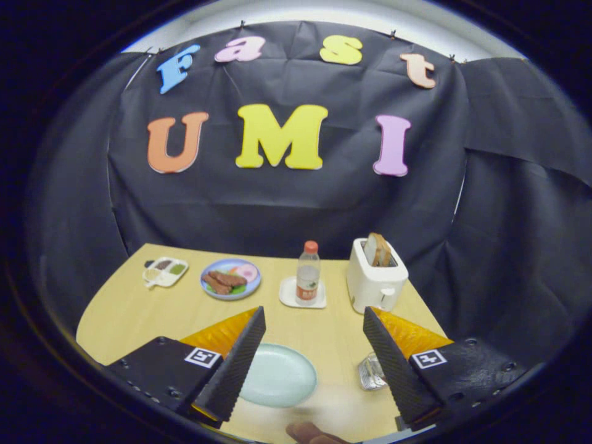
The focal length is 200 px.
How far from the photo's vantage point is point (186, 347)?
6.8cm

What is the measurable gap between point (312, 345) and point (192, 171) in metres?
0.83

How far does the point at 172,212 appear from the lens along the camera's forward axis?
78.5 cm

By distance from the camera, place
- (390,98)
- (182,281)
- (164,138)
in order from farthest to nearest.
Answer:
(164,138) > (390,98) > (182,281)

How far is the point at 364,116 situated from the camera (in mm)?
659

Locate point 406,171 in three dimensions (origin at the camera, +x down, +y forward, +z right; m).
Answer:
(-0.249, 0.711, 0.451)

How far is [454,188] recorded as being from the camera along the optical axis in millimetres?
679

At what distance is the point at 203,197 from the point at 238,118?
1.309 feet

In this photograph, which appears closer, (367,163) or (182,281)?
(182,281)

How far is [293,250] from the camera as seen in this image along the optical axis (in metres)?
0.84

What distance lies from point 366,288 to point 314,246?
175 millimetres

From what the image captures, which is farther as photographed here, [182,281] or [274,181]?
[274,181]

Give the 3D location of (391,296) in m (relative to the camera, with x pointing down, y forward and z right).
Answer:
(0.220, 0.430, 0.238)

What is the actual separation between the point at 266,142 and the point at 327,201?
36.6 centimetres

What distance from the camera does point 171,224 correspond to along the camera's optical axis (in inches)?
31.57

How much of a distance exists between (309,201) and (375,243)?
356mm

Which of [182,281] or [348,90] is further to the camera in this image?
[348,90]

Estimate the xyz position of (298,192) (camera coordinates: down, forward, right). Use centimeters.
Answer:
(-13.0, 76.5, 0.7)

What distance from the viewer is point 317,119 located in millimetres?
673

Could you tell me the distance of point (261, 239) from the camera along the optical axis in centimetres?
82.7

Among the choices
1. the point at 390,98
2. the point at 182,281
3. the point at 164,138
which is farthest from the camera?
the point at 164,138

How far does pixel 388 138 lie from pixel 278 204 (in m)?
0.54

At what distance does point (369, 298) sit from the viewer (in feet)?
1.46
